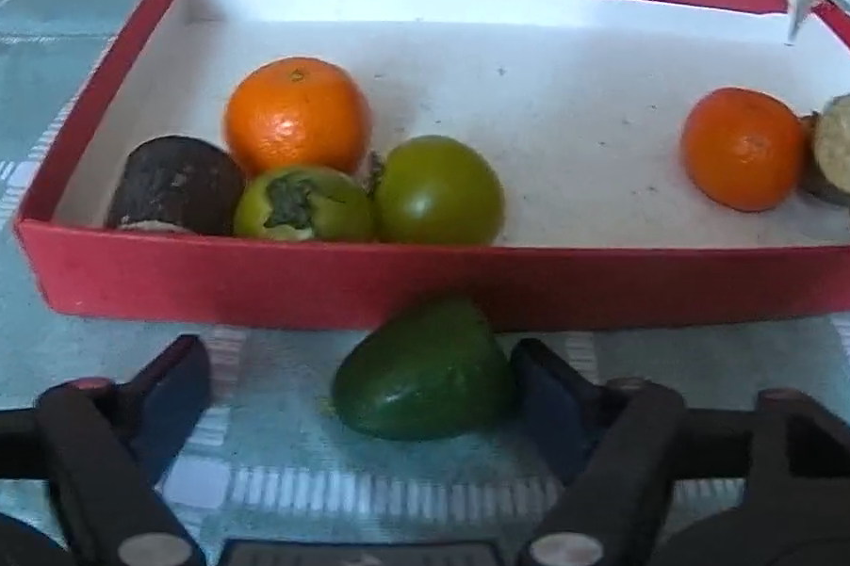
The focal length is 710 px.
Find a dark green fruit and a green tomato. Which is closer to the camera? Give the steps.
Dark green fruit: pixel (430, 372), depth ≈ 13.7 cm
Green tomato: pixel (294, 202), depth ≈ 16.0 cm
Comparison: 13.7 < 16.0
Closer to the camera: dark green fruit
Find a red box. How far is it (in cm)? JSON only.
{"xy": [116, 274], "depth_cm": 16.0}
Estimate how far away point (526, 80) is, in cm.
27.2
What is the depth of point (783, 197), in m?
0.20
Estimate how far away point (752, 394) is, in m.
0.15
